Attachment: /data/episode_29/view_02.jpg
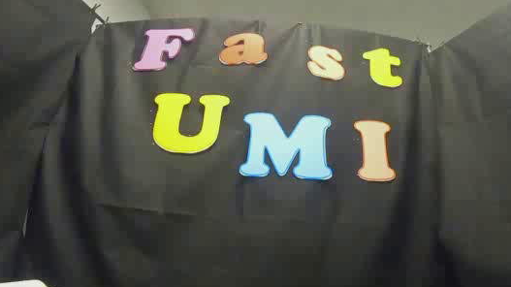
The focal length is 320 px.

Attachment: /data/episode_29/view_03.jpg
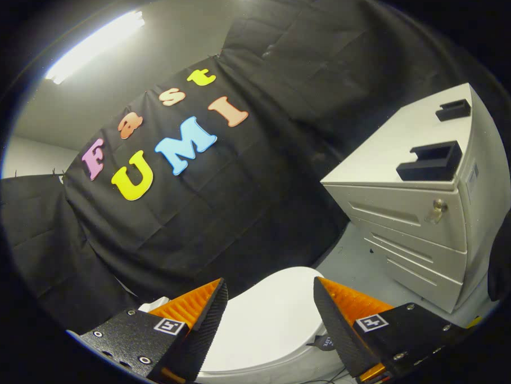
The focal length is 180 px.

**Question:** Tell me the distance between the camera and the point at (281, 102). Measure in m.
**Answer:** ~1.12m

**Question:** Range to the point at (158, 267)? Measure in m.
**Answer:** ~0.97m

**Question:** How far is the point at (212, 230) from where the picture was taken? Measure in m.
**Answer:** ~1.09m

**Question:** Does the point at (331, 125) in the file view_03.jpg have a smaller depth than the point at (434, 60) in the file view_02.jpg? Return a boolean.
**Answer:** true

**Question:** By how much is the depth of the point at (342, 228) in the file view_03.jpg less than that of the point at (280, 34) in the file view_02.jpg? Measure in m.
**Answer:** 0.21m

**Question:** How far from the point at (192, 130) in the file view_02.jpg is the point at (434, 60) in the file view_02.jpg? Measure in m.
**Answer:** ~1.28m

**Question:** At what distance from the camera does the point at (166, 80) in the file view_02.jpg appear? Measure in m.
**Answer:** ~1.35m

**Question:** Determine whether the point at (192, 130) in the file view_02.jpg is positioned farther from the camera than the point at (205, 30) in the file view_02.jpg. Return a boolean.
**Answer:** false

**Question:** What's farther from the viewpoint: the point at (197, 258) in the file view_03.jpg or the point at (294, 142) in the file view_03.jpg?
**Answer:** the point at (294, 142) in the file view_03.jpg

